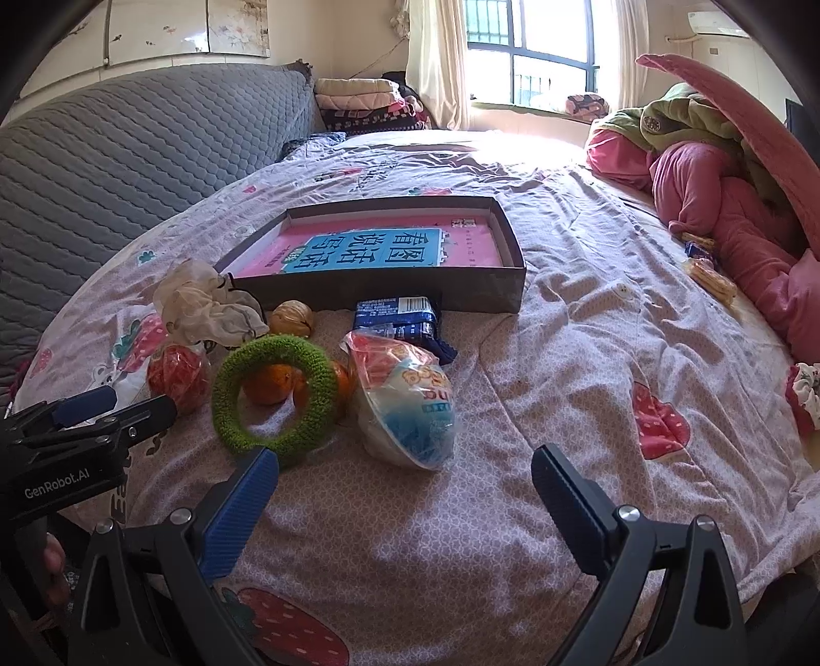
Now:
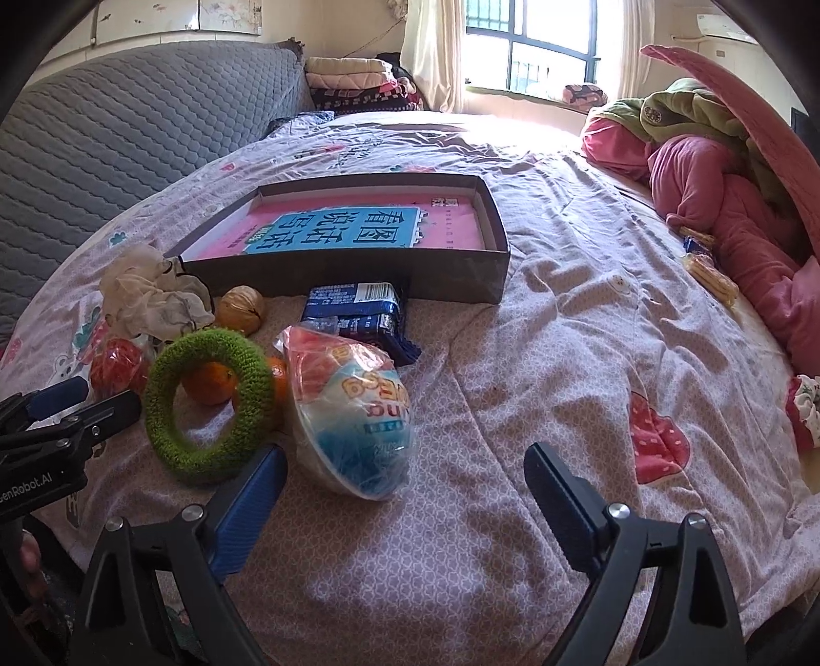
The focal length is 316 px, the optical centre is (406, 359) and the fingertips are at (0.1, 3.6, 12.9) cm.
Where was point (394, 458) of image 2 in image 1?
[444, 432]
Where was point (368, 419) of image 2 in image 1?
[424, 401]
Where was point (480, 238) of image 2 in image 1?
[498, 256]
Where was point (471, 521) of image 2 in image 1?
[506, 487]
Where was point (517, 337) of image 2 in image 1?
[535, 340]
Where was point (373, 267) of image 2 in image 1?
[408, 284]
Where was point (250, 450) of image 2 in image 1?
[320, 434]
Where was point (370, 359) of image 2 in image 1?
[422, 356]
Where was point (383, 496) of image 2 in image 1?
[435, 467]
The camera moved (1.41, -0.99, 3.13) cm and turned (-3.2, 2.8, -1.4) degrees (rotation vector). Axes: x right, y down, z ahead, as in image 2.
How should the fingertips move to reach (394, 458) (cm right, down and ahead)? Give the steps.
Match in image 1: (444, 432)
Lens distortion: small
With the camera's turn undone = (444, 432) rotated by (3.2, -2.8, 1.4) degrees = (427, 414)
Disparity in y = 414 - 458 = -44 px
Pixels from centre = 414 - 359 = 55 px
Depth = (focal length * move down - pixels from centre * move ahead) / disparity = (316 * (-0.99) - 55 * 3.13) / (-44) = (-312.84 - 172.15) / (-44) = -484.99 / (-44) = 11.0 cm
Right of the camera: about -0.5 cm
Down from the camera: about 3.6 cm
From the fingertips = (right, down, depth) - fingertips = (-0.5, 3.6, 11.0) - (0.1, 3.6, 12.9) = (-0.6, 0.0, -1.9) cm
Is that point where the fingertips would close? yes
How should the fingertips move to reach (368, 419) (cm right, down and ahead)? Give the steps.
Match in image 1: (424, 401)
Lens distortion: small
With the camera's turn undone = (424, 401) rotated by (3.2, -2.8, 1.4) degrees = (408, 383)
Disparity in x = 408 - 368 = 40 px
Pixels from centre = 408 - 406 = 2 px
Depth = (focal length * move right - pixels from centre * move ahead) / disparity = (316 * 1.41 - 2 * 3.13) / 40 = (445.56 - 6.26) / 40 = 439.3 / 40 = 11.0 cm
Right of the camera = (x - centre x) * depth / focal length = (368 - 406) * 11.0 / 316 = -1.3 cm
Down from the camera = (y - centre y) * depth / focal length = (419 - 359) * 11.0 / 316 = 2.1 cm
From the fingertips = (right, down, depth) - fingertips = (-1.3, 2.1, 11.0) - (0.1, 3.6, 12.9) = (-1.4, -1.5, -1.9) cm
Is that point where the fingertips would close? no
